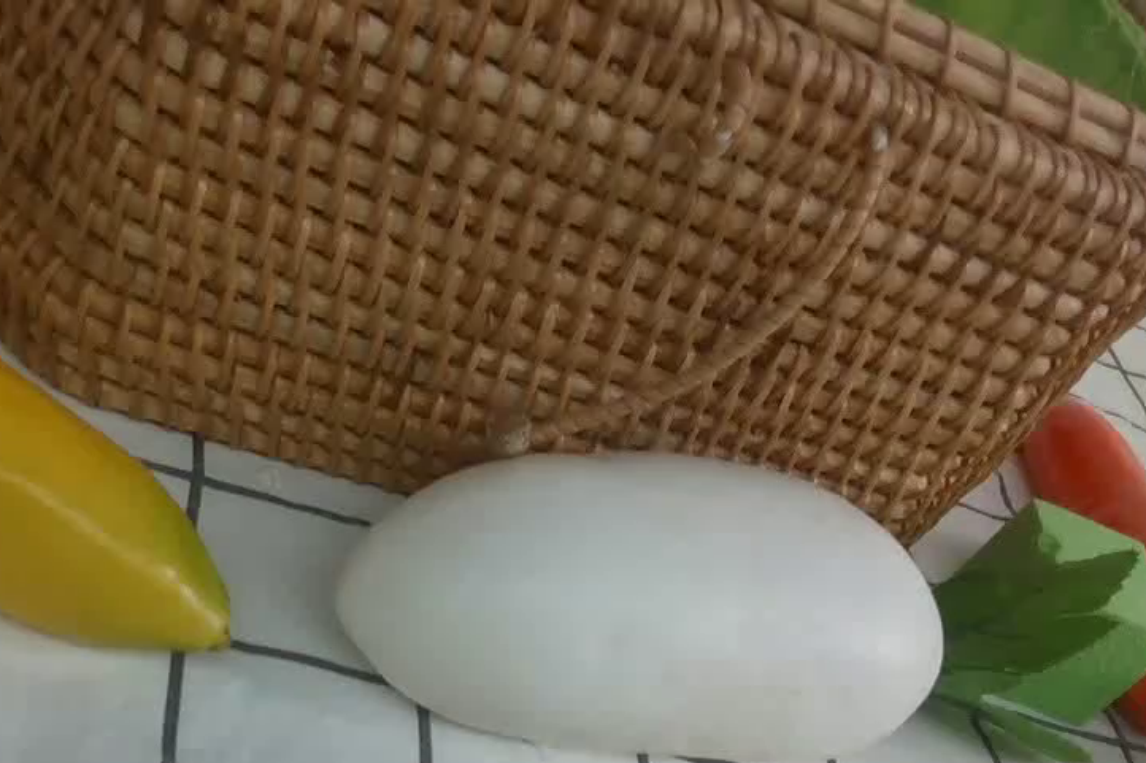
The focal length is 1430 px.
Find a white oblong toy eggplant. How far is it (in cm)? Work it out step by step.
Position in the image: (643, 603)
Edge pixels: (339, 585), (938, 622)
Size in the image = √((938 - 339)² + (622 - 585)²) = 600 px
Real size ≈ 12.0 cm
Depth = focal length · real size / size in the image = 1430 · 12.0 / 600 = 28.6 cm
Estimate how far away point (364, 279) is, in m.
0.270
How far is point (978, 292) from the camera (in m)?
0.267
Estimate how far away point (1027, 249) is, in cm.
26.2
